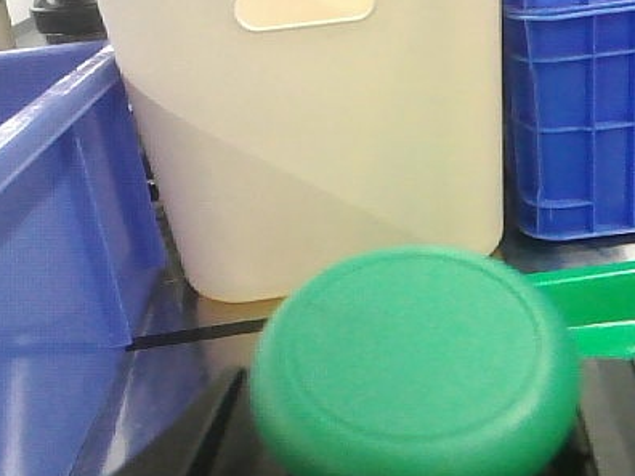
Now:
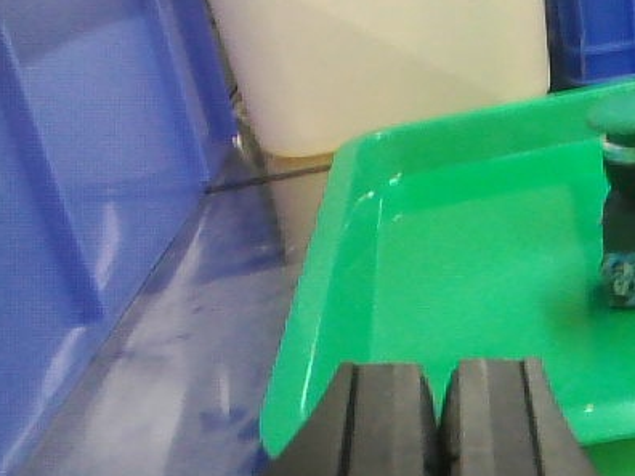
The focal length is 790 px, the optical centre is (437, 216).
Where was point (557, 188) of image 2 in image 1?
hidden
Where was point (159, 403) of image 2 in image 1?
out of view
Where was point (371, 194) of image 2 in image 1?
hidden
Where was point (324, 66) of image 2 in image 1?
[266, 218]
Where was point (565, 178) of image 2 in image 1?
hidden
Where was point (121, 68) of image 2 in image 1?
[36, 263]
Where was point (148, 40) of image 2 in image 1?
[70, 206]
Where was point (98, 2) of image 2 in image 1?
[13, 200]
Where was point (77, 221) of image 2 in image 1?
out of view
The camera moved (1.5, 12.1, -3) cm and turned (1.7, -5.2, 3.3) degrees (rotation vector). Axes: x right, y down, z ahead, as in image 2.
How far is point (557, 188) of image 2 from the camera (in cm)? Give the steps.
Match in image 1: hidden, so can't triangulate
Depth: about 42.3 cm
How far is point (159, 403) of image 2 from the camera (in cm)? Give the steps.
Match in image 1: out of view, so can't triangulate
Depth: about 29.6 cm
